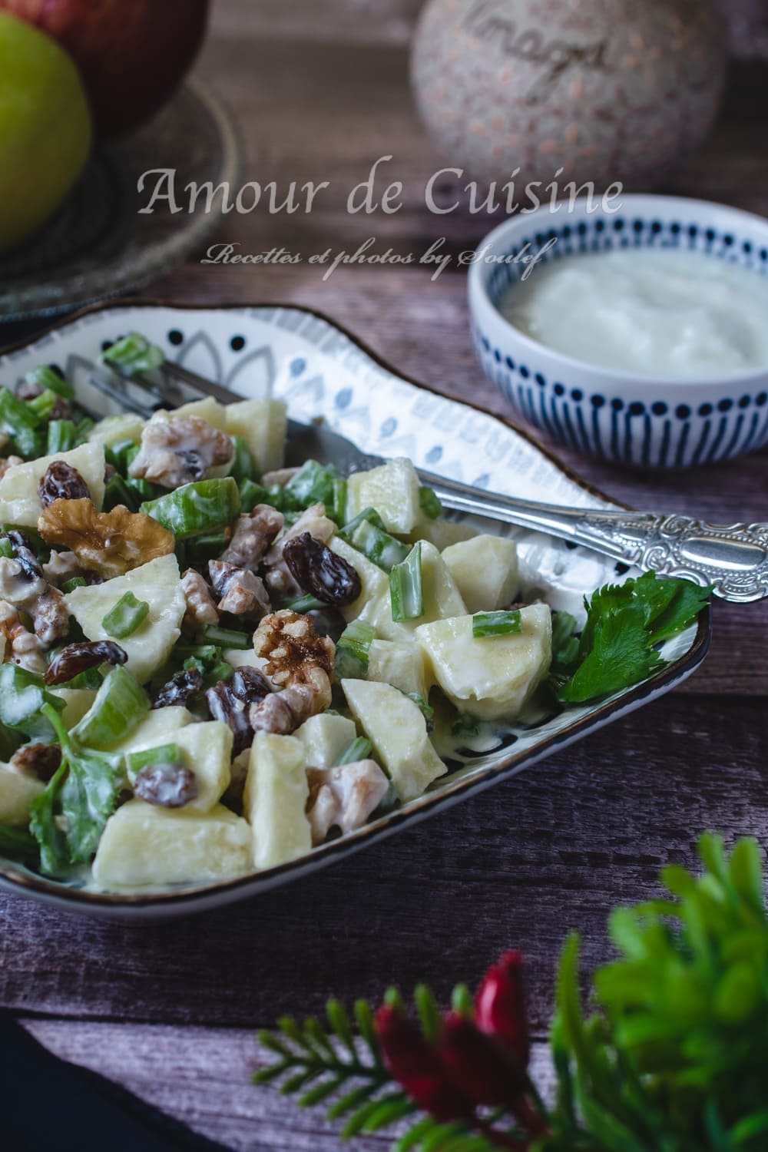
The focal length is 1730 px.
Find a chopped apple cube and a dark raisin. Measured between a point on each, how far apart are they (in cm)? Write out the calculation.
Chopped apple cube: pixel (170, 847), depth ≈ 28.1 cm
Dark raisin: pixel (237, 703), depth ≈ 30.6 cm
Difference in the image plane ≈ 2.3 cm
Depth difference = 30.6 − 28.1 = 2.5 cm
Total distance = √(difference in the image plane² + depth difference²) = √(2.3² + 2.5²) = 3.4 cm
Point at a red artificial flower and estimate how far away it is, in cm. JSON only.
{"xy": [504, 1007], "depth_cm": 24.2}
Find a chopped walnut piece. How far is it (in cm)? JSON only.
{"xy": [104, 536], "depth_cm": 32.8}
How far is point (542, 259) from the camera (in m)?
0.440
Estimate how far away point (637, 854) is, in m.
0.319
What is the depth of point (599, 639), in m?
0.319
